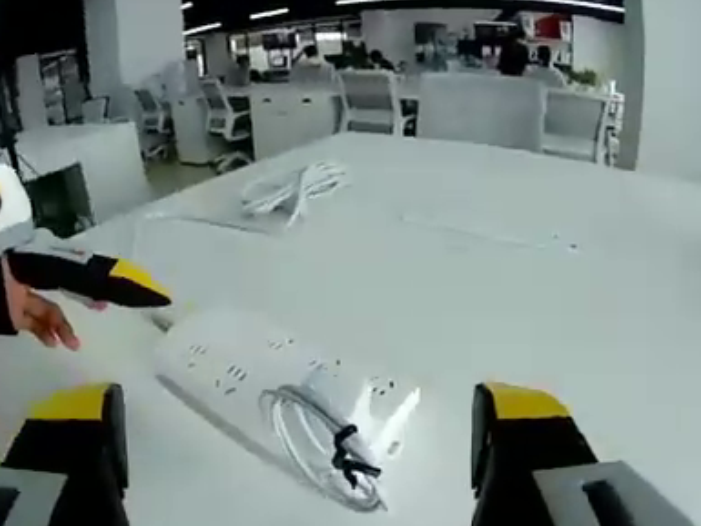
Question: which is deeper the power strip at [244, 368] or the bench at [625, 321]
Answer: bench

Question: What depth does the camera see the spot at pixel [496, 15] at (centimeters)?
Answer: 398

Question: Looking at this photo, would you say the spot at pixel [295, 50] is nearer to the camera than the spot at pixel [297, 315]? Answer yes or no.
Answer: No.

